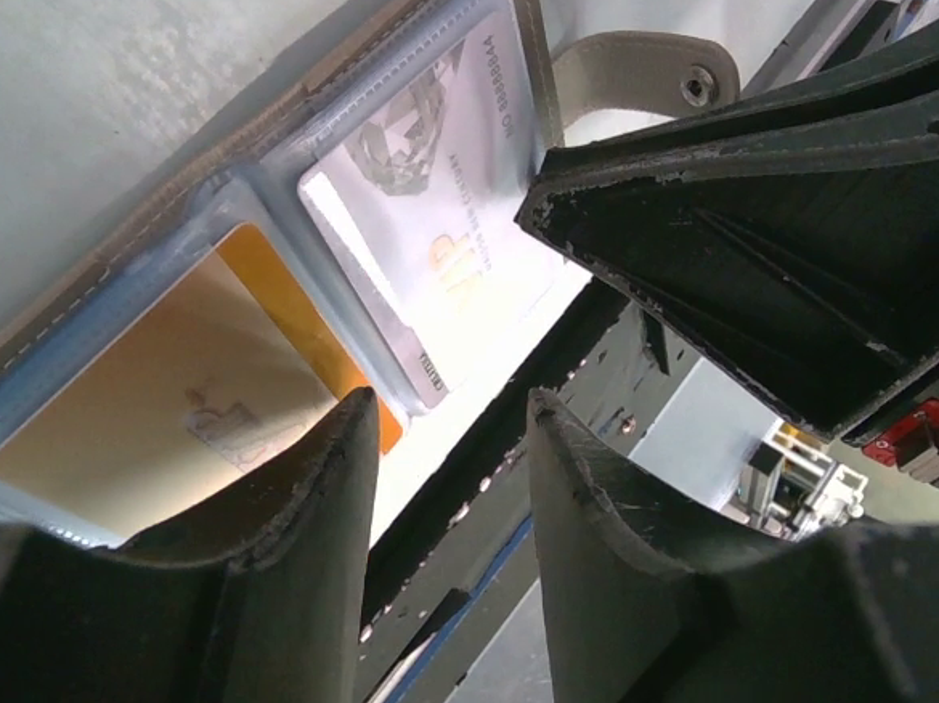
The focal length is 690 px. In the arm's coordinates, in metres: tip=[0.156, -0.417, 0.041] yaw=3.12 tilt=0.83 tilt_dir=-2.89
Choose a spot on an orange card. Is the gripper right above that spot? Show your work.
Orange card: pixel (175, 384)
Where the gripper would land: (389, 362)
Gap right in the picture: about -0.047 m
Gap up in the picture: about 0.026 m, after correcting for the viewing angle (in raw pixels, the point is below the landing spot)
Picture right, in the arm's axes = (cos(yaw), sin(yaw)) = (cos(3.12), sin(3.12)) = (-1.000, 0.022)
Picture up, in the arm's axes = (-sin(yaw), cos(yaw)) = (-0.022, -1.000)
Move = gap right * picture right + gap up * picture up = -0.047 * (-1.000, 0.022) + 0.026 * (-0.022, -1.000) = (0.046, -0.027) m
Goal = tip + move = (0.156, -0.417) + (0.046, -0.027) = (0.202, -0.444) m
Length of the move = sqrt(0.046^2 + (-0.027)^2) = 0.053 m
Lined up (within 0.02 m)? 0.053 >= 0.02, so no
